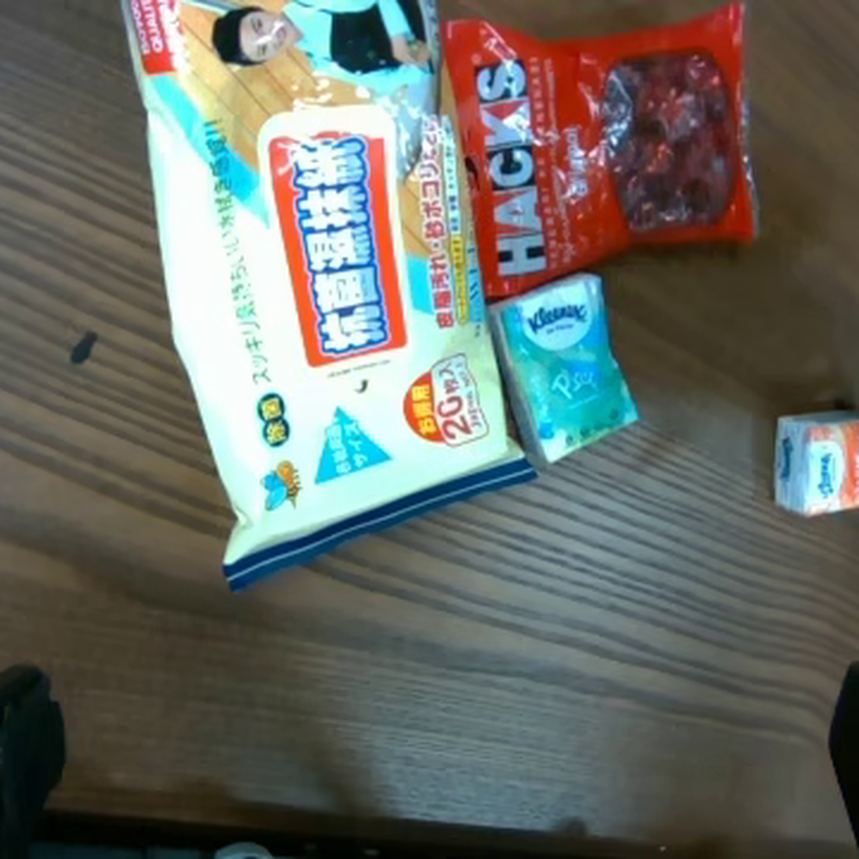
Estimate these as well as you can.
Q1. Is the small orange box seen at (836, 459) less than 0.7m away from the gripper tips or not?
A1. yes

